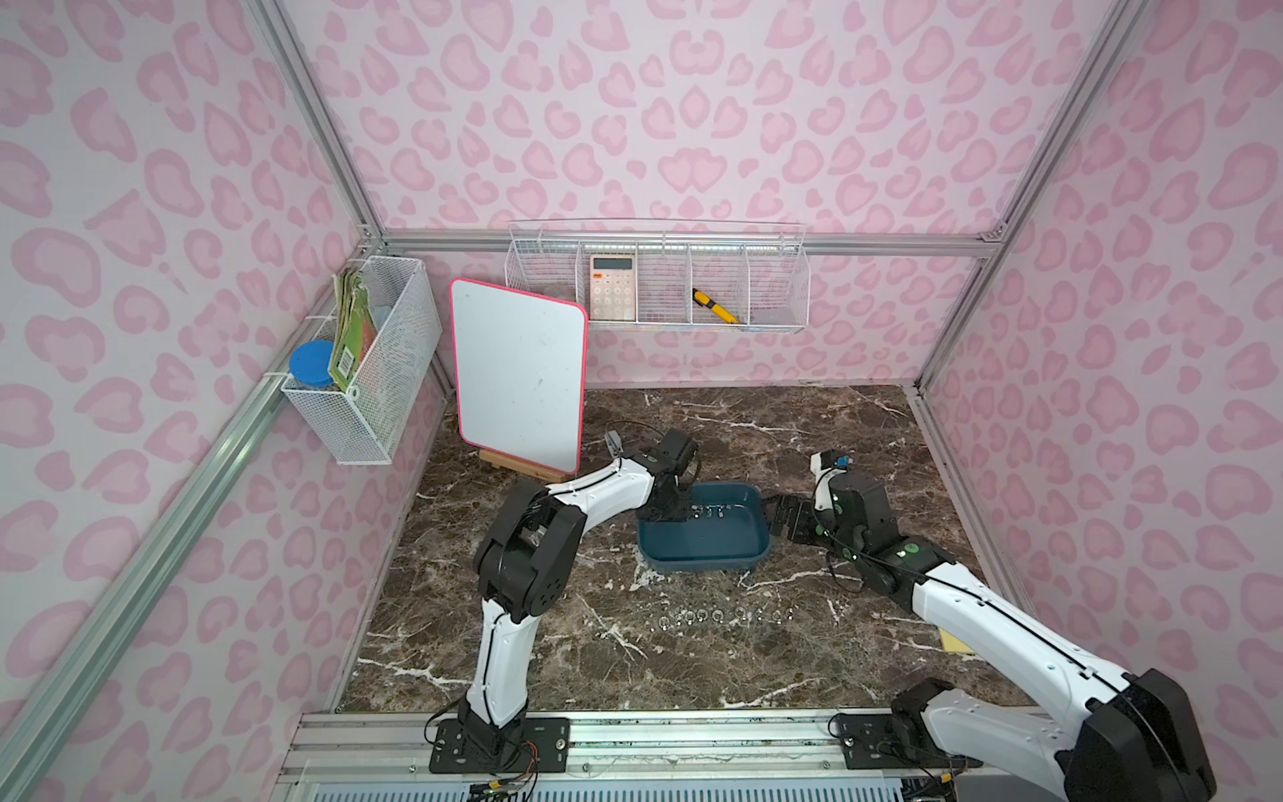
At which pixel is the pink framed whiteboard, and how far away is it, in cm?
(511, 374), 136.0 cm
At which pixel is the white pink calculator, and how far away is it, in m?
(613, 276), 0.964 m
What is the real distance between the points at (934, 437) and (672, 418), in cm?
60.8
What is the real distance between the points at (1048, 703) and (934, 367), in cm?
92.2
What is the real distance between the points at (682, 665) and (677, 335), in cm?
69.6
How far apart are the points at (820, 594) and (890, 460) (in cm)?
36.3
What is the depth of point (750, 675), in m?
0.815
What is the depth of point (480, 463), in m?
1.086
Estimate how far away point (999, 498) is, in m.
1.026
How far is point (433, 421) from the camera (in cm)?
122.6
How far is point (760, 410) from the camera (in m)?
1.185
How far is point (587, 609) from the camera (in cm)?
88.5
